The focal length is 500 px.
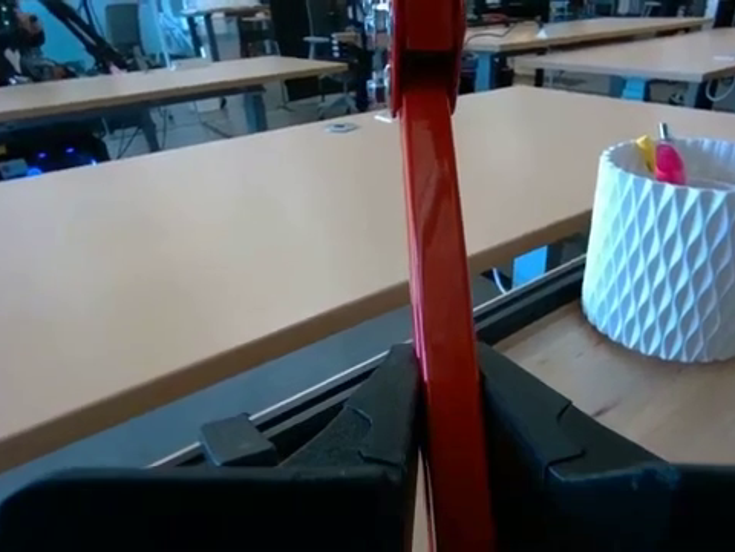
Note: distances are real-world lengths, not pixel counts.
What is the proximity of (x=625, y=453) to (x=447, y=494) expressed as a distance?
28 mm

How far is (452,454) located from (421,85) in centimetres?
7.1

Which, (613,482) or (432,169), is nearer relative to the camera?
(613,482)

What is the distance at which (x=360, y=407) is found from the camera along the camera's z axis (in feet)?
0.241

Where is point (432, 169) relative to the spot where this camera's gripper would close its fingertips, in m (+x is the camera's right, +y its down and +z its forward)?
(-0.005, -0.040, -0.013)

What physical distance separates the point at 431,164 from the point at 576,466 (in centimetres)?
6.1

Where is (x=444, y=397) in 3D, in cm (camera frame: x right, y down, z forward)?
(1.3, 2.0, 8.0)

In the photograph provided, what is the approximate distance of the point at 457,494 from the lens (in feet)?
0.246

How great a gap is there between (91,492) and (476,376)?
0.060 m

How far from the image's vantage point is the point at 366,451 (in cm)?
6.1

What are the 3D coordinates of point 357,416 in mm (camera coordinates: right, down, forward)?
(-1, 20, 71)

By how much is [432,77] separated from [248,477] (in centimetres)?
8.8

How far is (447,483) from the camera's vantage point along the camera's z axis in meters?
0.076

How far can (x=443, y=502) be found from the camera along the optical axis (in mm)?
75

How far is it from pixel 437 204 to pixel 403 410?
0.040 meters

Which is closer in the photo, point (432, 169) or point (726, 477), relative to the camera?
point (726, 477)

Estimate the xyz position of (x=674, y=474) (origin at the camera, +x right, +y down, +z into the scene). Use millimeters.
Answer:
(22, 14, 34)

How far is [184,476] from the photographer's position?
0.120ft

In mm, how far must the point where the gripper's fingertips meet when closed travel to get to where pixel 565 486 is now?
57

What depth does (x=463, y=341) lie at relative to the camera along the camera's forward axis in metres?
0.084

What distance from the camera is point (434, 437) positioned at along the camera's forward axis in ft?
0.256

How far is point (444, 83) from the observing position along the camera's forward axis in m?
0.100
